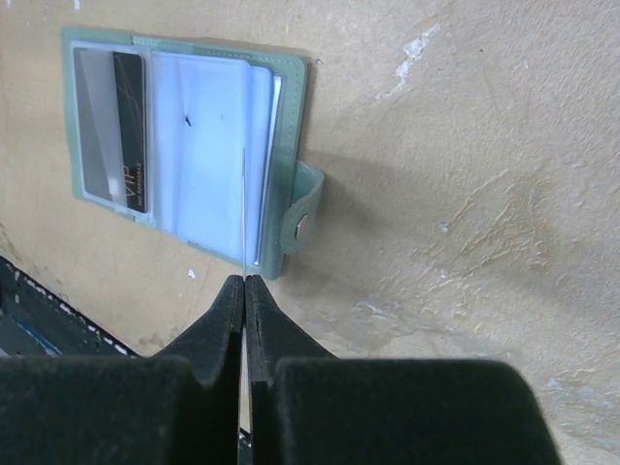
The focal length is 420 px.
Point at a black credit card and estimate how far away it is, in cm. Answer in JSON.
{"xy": [128, 63], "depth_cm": 21.3}
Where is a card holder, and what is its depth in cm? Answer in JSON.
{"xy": [182, 110], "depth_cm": 20.1}
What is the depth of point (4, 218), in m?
0.375
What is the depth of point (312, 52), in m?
0.164
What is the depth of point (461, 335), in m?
0.168
